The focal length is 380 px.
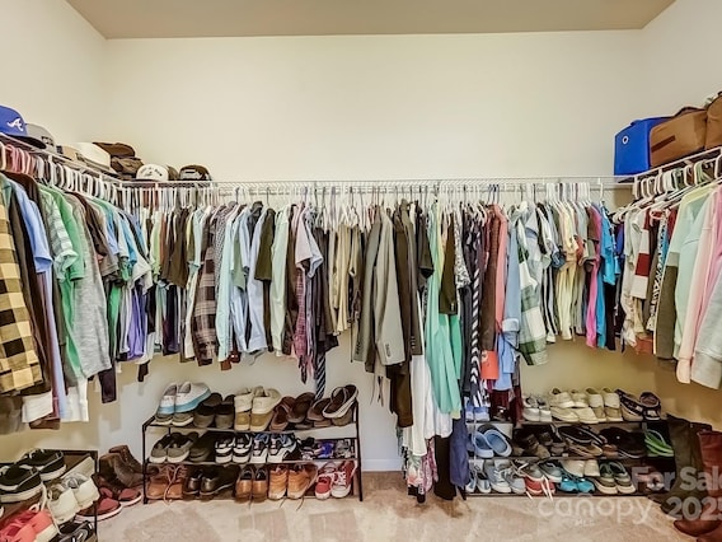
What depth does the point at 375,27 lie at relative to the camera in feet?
7.55

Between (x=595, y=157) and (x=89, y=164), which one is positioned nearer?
(x=89, y=164)

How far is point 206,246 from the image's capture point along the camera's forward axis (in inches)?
74.9

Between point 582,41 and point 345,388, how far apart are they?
261cm

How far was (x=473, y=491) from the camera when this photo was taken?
2.11m

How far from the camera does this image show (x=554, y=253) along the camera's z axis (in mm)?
1877

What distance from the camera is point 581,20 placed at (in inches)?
90.5

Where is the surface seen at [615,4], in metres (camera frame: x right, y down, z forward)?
(1.43, -1.50, 2.16)

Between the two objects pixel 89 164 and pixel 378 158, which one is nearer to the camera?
pixel 89 164

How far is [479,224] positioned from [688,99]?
1.42m

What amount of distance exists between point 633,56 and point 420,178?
153 cm

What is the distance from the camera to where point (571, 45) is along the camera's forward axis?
7.87 ft

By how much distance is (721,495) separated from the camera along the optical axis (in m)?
1.84

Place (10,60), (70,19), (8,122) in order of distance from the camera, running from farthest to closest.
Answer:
(70,19) > (10,60) > (8,122)

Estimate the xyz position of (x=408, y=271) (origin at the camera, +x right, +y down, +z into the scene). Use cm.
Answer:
(22, 0, 176)

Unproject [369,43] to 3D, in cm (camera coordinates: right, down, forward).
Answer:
(5, -142, 238)

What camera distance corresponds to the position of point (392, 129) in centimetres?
240

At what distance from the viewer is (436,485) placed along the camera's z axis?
6.79ft

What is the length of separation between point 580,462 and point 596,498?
0.59 ft

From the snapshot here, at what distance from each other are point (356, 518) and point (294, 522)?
12.4 inches

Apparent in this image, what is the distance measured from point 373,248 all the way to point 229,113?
139 cm

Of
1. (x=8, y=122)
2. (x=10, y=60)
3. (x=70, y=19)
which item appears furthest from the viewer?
(x=70, y=19)

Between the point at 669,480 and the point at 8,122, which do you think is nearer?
the point at 8,122
